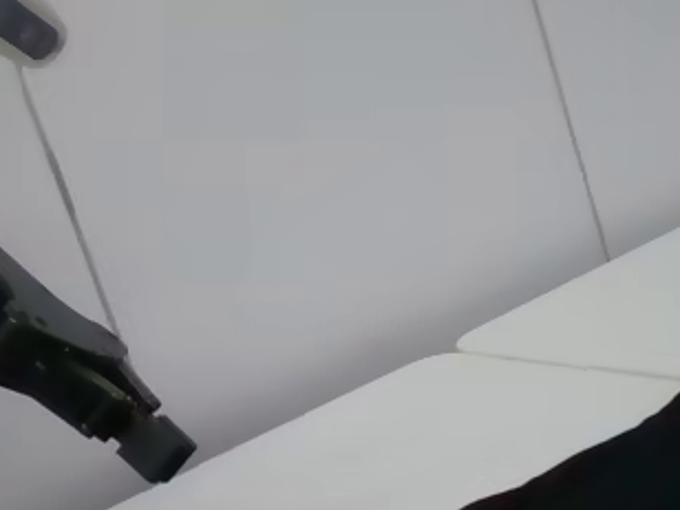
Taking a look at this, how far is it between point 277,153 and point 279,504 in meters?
0.297

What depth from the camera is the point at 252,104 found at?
94.7cm

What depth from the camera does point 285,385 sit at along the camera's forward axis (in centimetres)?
95.7

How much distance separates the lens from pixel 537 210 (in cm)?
104.4

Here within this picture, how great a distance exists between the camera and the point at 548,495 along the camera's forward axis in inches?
24.69

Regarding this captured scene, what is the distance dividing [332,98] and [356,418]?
24.9 centimetres

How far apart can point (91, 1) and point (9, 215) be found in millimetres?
155

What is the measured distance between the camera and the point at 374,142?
3.235ft

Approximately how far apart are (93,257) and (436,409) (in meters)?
0.258

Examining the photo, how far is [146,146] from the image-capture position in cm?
91.6

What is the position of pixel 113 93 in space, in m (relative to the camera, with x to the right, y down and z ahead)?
(-0.154, -0.110, 0.906)

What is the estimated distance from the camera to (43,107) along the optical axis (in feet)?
2.908

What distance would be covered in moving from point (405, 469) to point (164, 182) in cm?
29.4

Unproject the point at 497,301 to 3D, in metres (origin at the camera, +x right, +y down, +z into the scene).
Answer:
(0.122, 0.036, 1.031)

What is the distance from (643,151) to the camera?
1080mm

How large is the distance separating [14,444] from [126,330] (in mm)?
106

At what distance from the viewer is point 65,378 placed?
0.554 meters

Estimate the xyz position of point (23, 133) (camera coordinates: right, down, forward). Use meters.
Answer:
(-0.209, -0.080, 0.880)
